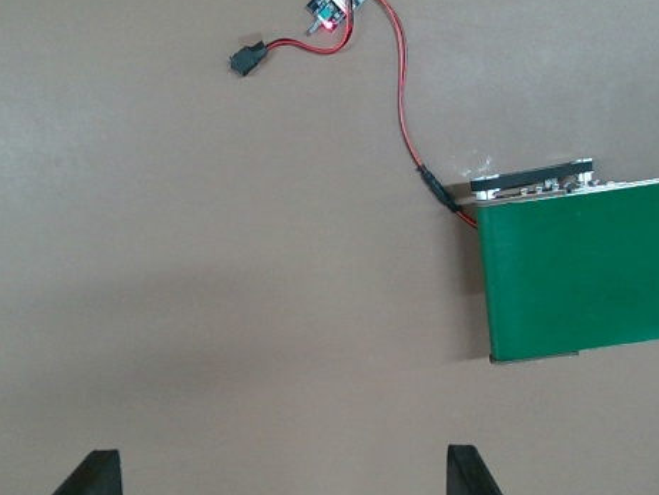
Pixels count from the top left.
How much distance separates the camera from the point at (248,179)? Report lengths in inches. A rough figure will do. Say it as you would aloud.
Twenty-two inches.

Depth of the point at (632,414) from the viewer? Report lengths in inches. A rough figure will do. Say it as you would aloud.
Twenty-four inches.

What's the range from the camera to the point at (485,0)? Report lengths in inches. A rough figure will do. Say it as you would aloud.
Twenty-one inches.

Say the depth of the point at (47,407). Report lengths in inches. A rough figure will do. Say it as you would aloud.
Twenty-four inches.

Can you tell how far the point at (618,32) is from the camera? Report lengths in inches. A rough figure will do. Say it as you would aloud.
Twenty-one inches.

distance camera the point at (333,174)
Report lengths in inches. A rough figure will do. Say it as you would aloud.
Twenty-two inches.

